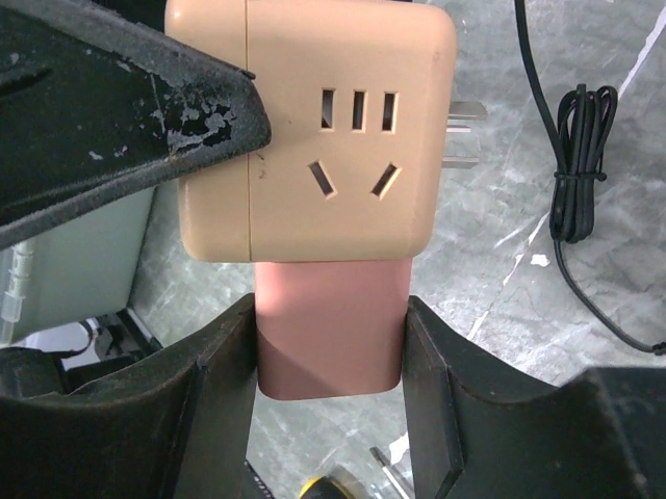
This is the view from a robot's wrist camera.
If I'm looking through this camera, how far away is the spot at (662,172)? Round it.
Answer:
Roughly 18 cm.
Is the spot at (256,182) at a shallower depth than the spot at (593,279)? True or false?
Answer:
True.
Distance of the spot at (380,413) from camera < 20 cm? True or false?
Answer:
False.
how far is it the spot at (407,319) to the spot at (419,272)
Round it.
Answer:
Roughly 14 cm.
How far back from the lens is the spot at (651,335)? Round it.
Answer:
Roughly 18 cm.
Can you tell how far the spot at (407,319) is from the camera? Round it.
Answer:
Roughly 12 cm.
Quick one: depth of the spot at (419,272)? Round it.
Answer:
Roughly 25 cm.
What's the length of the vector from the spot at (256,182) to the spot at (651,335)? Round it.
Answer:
Roughly 18 cm.
